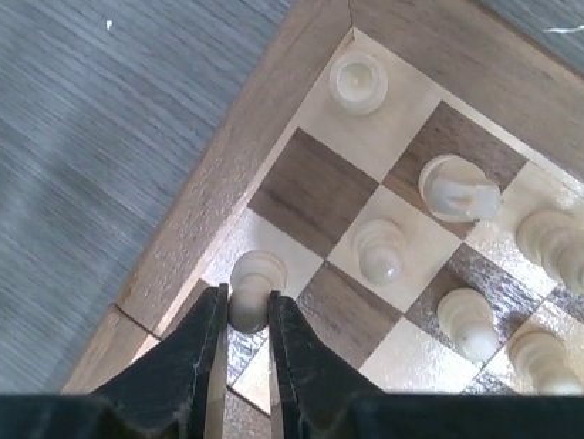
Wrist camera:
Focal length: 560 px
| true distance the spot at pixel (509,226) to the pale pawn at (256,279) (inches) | 3.0 |
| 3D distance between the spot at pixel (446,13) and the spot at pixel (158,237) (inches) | 4.4 |
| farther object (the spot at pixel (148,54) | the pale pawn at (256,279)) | spot at pixel (148,54) |
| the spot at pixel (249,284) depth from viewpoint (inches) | 5.9 |
